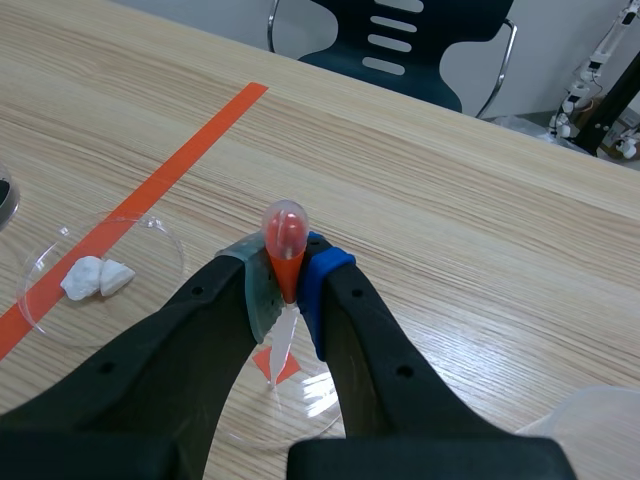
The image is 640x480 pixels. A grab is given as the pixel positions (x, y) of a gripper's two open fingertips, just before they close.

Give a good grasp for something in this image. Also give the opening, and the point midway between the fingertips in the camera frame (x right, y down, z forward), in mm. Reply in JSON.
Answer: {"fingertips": [[86, 321], [113, 252]], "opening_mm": 47, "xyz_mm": [-135, 28, 232]}

